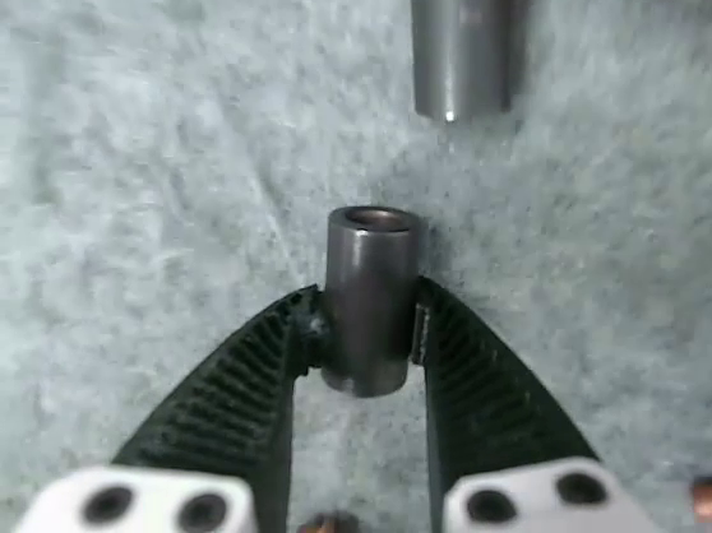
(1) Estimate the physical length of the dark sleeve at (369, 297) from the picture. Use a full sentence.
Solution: From one end to the other, the dark sleeve at (369, 297) is roughly 0.040 m.
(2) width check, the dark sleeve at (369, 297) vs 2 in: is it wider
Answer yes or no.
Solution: no
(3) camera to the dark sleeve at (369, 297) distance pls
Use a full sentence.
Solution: Along the camera's viewing axis, the dark sleeve at (369, 297) is 0.116 m out.
